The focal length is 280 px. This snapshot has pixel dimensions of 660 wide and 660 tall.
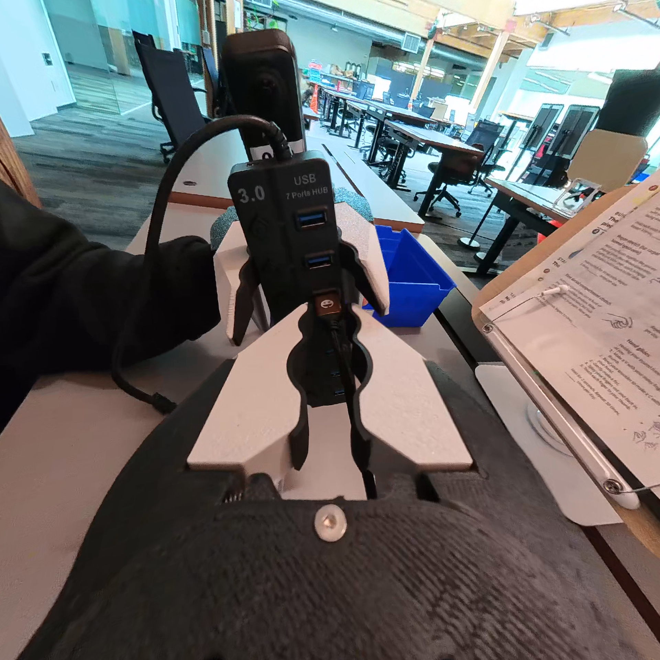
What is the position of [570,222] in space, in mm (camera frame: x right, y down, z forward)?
(305, -137, 352)

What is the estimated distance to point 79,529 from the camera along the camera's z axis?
0.225 m

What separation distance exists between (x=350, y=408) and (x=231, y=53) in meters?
0.206

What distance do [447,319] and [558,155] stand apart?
102.80 inches

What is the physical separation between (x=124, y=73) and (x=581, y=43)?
25.399ft

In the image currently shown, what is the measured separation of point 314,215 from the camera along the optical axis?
0.436 ft

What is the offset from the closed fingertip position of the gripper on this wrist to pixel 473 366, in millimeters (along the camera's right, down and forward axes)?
(246, 76, 320)

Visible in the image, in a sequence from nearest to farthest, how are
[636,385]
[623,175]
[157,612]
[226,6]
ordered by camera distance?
[157,612]
[636,385]
[623,175]
[226,6]

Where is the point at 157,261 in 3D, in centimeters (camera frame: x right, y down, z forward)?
(-16.8, -6.7, 27.0)

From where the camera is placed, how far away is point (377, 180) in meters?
1.180

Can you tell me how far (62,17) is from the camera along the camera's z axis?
349.5 cm

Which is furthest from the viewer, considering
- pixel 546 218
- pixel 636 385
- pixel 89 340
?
pixel 546 218

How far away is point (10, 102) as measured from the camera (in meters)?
2.689

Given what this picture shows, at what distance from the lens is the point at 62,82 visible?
11.782 ft

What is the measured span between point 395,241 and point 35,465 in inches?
24.39

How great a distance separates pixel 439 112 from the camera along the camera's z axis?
4758 mm

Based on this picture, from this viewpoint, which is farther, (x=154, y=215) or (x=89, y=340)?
(x=89, y=340)

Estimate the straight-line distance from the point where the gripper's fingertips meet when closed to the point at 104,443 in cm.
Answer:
28.4

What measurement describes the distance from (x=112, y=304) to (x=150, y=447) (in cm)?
28.5

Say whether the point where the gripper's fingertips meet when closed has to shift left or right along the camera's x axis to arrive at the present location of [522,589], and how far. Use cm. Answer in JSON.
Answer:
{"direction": "right", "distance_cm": 2.9}

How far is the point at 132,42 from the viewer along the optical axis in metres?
4.200

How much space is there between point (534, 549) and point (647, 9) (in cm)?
808.7

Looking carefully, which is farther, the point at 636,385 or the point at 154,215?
the point at 636,385

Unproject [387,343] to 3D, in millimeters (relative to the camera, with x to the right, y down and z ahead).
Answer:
(21, 5, 102)

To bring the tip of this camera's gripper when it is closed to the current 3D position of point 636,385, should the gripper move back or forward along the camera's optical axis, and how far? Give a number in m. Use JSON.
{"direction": "forward", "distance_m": 0.100}

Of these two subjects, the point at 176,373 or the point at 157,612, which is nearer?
the point at 157,612

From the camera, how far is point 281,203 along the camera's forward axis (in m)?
0.128
